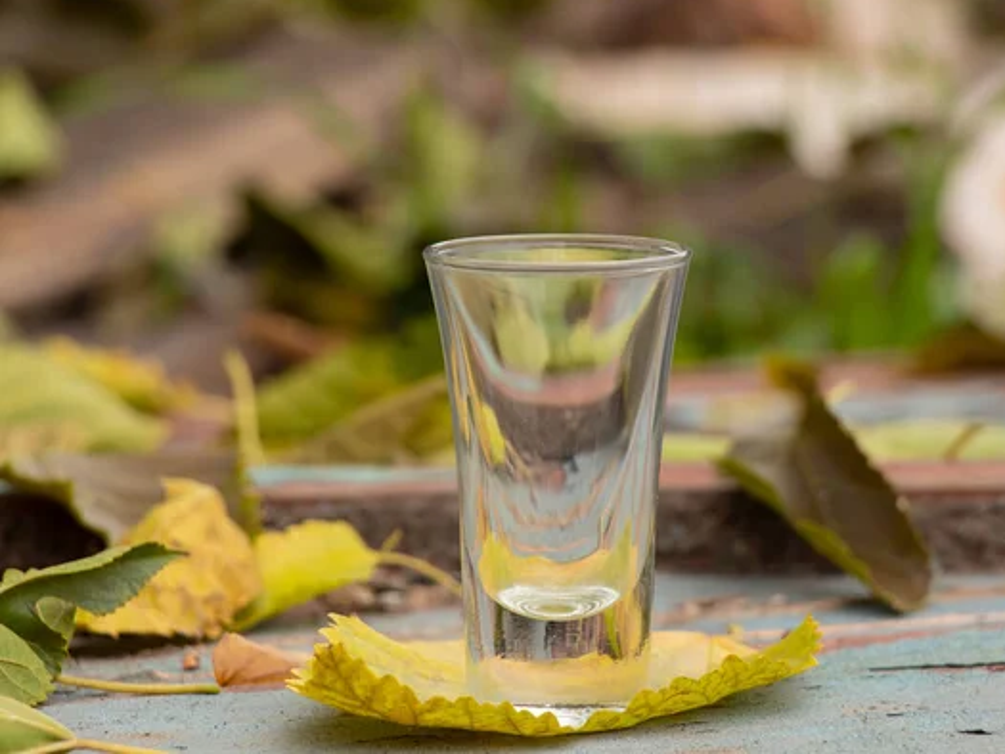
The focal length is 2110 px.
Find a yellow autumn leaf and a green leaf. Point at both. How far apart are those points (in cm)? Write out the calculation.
Yellow autumn leaf: pixel (445, 689), depth ≈ 35.2 cm
Green leaf: pixel (835, 496), depth ≈ 42.4 cm
Difference across the image ≈ 7.9 cm
Depth difference = 42.4 - 35.2 = 7.2 cm
Distance = √(difference across the image² + depth difference²) = √(7.9² + 7.2²) = 10.7 cm
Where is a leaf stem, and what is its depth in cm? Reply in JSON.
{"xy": [136, 686], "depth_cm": 36.0}
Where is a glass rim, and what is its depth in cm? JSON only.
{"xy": [603, 242], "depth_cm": 35.8}
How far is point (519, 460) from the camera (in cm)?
34.5
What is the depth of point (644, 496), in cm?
35.1
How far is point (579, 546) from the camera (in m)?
0.346
